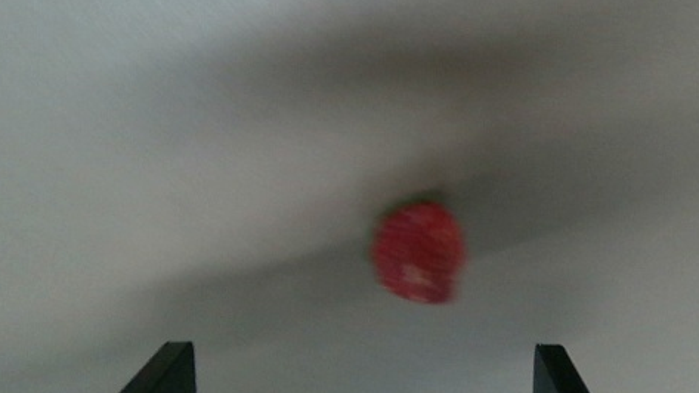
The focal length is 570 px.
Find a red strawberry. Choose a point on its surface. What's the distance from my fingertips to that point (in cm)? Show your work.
Where the fingertips would meet: pixel (366, 355), depth ≈ 16.4 cm
Red strawberry: pixel (418, 251), depth ≈ 17.1 cm
Ahead = object depth - fingertip depth = 17.1 - 16.4 = 0.7 cm
Right of the fingertips ≈ 1.5 cm
Down from the fingertips ≈ -2.9 cm
Total distance = √(ahead² + right² + down²) = √(0.7² + 1.5² + (-2.9)²) = 3.3 cm
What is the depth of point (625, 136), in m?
0.194
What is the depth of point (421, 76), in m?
0.181
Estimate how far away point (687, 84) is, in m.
0.191
